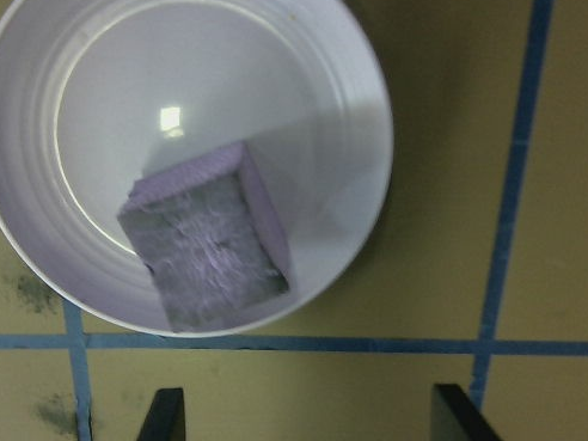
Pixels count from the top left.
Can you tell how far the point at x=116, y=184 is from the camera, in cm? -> 29cm
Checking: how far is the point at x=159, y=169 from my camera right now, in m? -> 0.28m
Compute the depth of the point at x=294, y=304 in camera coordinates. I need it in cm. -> 29cm
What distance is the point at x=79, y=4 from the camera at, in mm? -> 249mm
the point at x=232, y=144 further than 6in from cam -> yes
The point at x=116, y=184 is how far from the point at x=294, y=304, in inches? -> 4in
